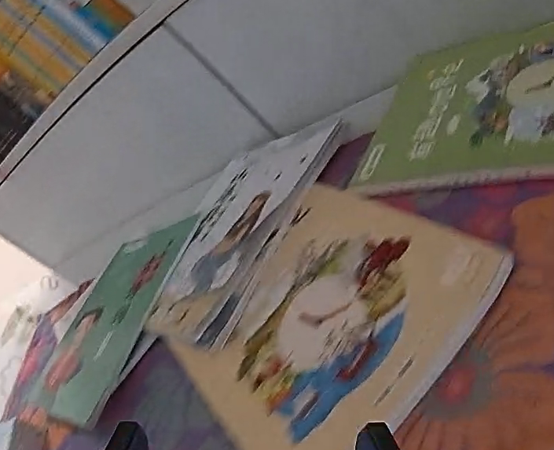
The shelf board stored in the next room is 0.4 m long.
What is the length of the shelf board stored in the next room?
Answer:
0.4 m
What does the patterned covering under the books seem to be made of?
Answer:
It seems to be made of fabric.
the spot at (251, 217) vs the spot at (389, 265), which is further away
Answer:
Of the spot at (251, 217) and the spot at (389, 265), the more remote from the camera is the spot at (251, 217).
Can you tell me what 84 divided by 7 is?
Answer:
12
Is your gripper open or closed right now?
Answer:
It looks open, with the two dark tips at the bottom edge set well apart.
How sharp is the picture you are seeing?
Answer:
Rather blurry and soft
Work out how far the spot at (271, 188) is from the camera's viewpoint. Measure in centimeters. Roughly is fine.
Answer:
The distance between the lens and the spot at (271, 188) is 40 centimetres.
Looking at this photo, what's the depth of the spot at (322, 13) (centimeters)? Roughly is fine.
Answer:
The depth of the spot at (322, 13) is 40 centimetres.
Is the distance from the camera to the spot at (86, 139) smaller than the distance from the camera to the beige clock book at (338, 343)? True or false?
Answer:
False
